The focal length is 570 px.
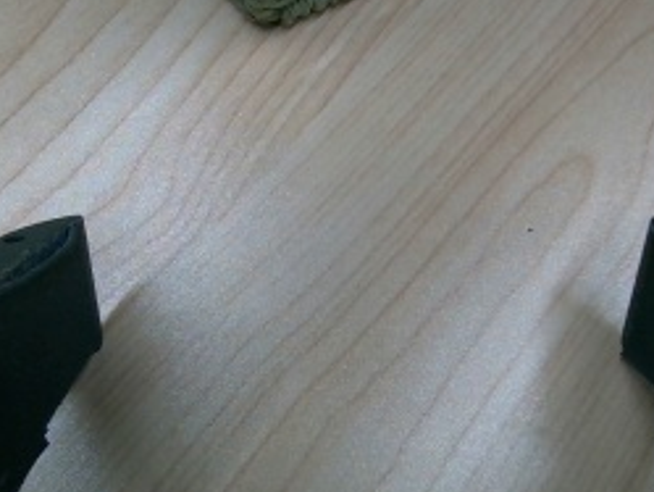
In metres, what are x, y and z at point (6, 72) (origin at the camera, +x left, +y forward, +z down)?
(0.067, 0.119, -0.036)

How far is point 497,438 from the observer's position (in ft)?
0.30

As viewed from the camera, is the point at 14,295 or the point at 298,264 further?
the point at 298,264

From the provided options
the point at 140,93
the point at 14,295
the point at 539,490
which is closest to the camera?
the point at 14,295

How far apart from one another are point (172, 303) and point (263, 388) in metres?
0.02

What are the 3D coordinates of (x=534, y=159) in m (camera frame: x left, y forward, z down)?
(-0.041, 0.112, -0.017)

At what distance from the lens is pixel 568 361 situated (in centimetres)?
9.6

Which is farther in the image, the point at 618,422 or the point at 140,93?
the point at 140,93

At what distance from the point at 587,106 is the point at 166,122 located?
0.09 m

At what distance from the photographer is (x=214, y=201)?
0.352 ft

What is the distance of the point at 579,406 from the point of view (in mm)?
93

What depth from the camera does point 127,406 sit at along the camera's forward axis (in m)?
0.09

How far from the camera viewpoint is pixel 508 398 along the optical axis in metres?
0.09

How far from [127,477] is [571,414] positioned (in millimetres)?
72

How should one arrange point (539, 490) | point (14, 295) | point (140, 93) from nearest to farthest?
point (14, 295) < point (539, 490) < point (140, 93)

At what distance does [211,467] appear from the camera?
0.09 m

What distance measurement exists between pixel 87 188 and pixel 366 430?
0.07m

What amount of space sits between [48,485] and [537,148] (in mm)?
105

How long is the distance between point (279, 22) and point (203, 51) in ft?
0.06

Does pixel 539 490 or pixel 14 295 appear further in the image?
pixel 539 490

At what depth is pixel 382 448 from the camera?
9.0 cm

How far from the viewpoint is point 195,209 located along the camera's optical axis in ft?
0.35

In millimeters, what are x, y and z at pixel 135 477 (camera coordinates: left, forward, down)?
(30, 88, 36)
